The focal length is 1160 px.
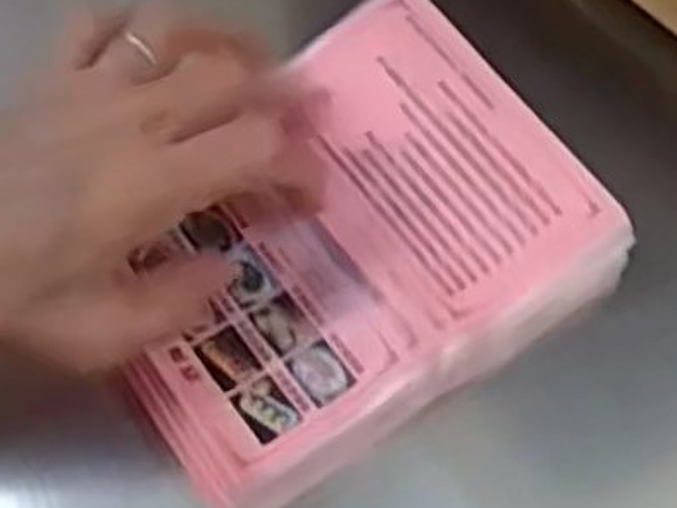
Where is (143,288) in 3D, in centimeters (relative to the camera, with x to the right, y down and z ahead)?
(-5.8, 1.0, 34.7)

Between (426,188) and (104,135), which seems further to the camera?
(426,188)

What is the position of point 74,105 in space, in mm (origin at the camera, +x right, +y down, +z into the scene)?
(-77, -43, 339)

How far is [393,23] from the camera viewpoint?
42.6 cm

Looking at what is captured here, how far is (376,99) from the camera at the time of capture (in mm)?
424

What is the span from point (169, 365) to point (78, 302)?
55 mm

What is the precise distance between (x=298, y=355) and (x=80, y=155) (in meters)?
0.104

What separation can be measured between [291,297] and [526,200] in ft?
0.286

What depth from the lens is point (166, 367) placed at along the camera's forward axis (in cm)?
36.6

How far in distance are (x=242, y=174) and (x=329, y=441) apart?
94 millimetres

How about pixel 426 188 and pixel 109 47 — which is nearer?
pixel 109 47

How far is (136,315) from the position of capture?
332 mm

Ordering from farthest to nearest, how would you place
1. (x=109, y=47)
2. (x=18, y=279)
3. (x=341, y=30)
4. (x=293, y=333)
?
(x=341, y=30) > (x=293, y=333) > (x=109, y=47) > (x=18, y=279)

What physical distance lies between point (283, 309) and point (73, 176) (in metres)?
0.100

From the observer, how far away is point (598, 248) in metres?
0.390

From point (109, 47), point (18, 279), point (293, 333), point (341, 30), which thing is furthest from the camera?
point (341, 30)

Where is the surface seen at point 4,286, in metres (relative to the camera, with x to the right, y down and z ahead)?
(-0.090, 0.009, 0.312)

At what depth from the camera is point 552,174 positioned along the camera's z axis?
1.306ft

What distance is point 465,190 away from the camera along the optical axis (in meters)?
0.406

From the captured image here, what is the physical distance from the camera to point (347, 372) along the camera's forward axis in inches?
14.93

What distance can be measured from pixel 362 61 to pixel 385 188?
5.1 cm

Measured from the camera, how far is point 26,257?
31.1 cm
